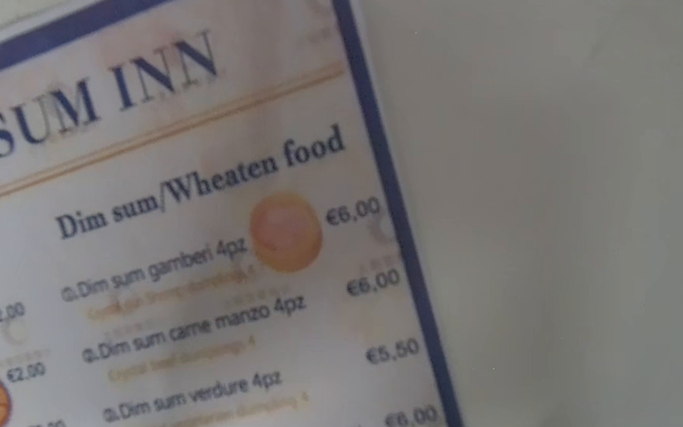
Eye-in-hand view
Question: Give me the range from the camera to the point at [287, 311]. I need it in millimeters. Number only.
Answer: 92

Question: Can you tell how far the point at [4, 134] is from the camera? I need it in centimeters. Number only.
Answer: 9.5

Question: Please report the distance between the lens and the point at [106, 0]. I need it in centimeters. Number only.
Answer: 8.9

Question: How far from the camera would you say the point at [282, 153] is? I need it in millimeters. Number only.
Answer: 88

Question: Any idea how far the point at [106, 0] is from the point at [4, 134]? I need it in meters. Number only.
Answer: 0.031

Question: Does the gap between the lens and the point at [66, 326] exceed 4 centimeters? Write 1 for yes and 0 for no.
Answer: 1

